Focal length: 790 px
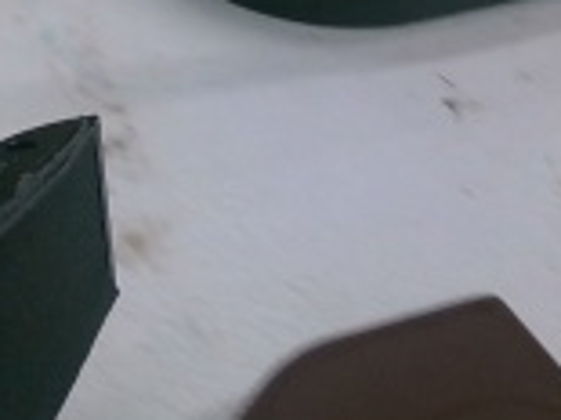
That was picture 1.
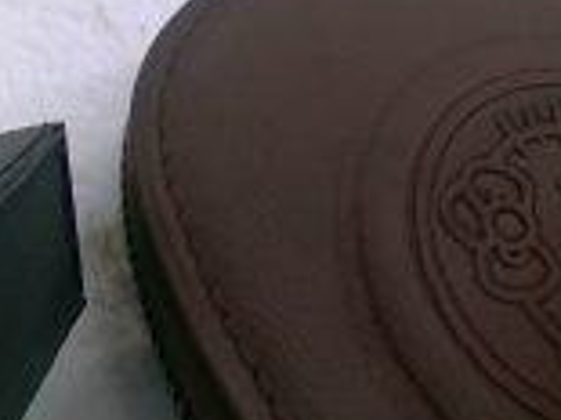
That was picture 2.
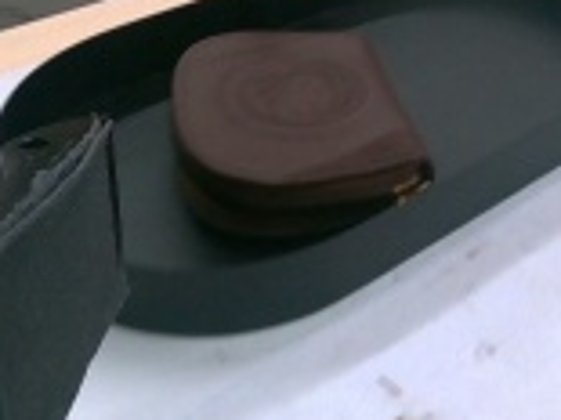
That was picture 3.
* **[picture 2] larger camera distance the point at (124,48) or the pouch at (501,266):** the point at (124,48)
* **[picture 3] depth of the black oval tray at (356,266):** 25 cm
